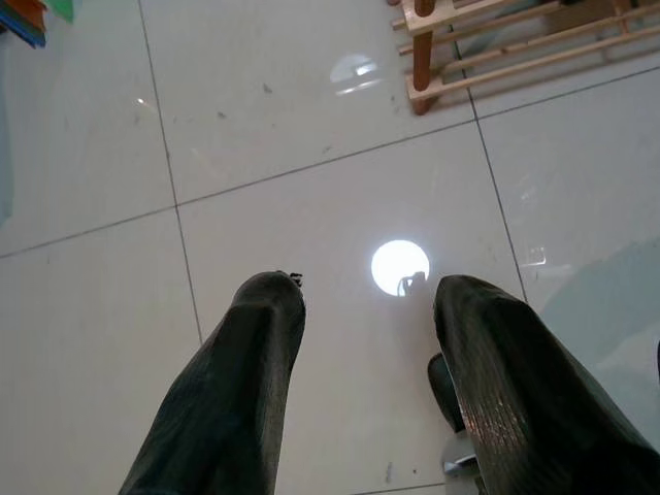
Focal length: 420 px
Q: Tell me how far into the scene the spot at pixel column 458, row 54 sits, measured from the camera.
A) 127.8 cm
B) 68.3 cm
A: B
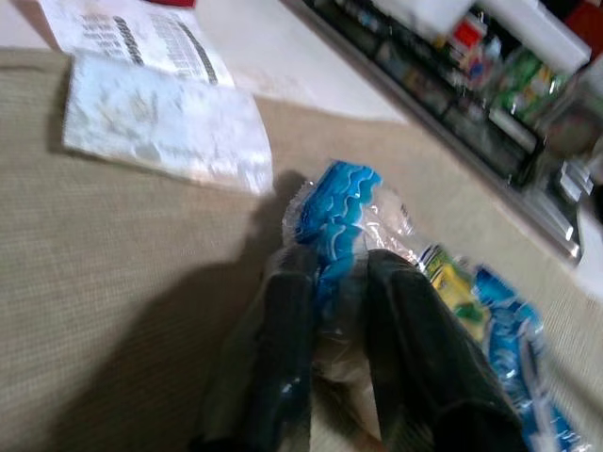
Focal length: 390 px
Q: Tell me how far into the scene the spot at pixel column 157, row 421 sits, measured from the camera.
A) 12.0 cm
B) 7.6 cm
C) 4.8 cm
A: B
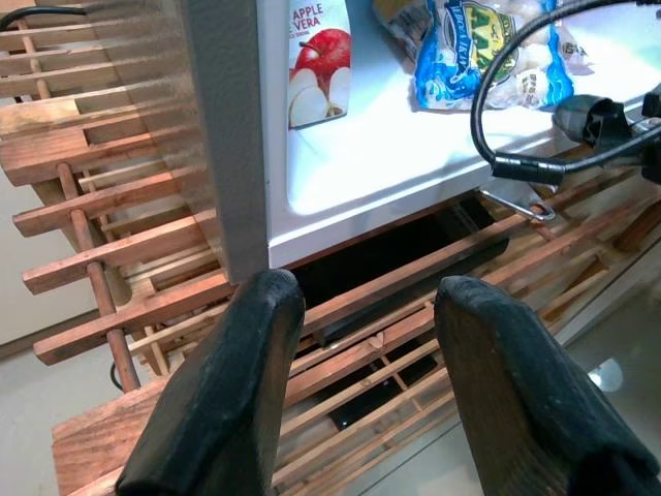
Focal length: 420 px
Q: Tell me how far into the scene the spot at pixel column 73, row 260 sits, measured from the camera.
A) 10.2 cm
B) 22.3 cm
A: B
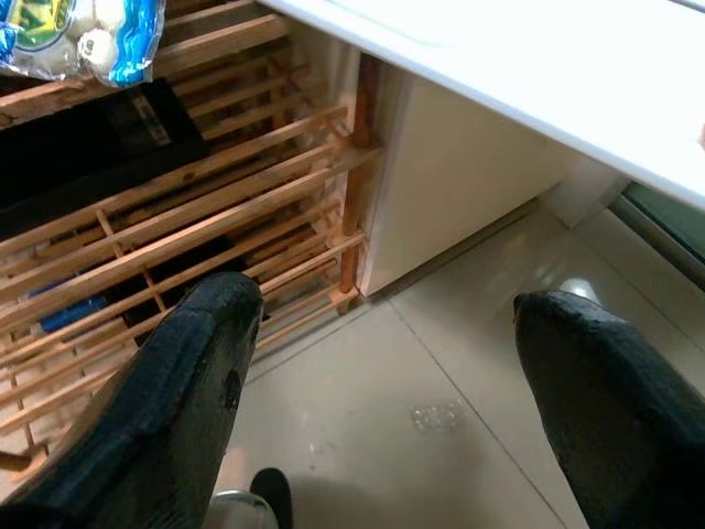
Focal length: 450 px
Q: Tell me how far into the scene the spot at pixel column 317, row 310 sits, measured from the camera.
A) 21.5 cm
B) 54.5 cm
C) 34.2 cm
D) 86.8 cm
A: D
